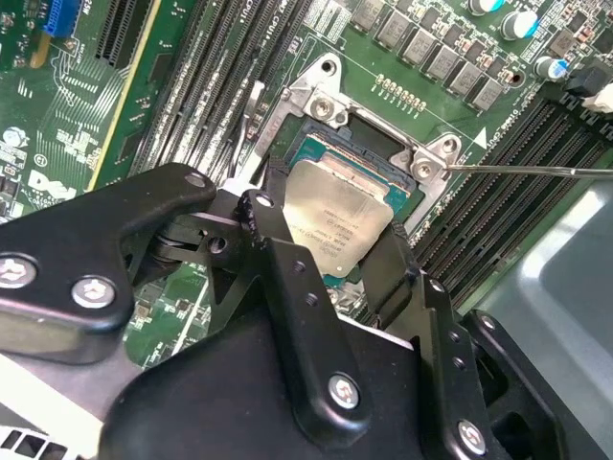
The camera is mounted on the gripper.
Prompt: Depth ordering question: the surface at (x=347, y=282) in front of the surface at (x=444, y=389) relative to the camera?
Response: nope

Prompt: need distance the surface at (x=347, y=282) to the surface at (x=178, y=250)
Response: about 9.3 centimeters

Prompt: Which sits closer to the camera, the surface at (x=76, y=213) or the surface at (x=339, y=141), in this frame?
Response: the surface at (x=76, y=213)

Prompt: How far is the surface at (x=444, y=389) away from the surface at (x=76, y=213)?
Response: about 8.2 centimeters

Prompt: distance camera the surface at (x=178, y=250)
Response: about 10.2 centimeters

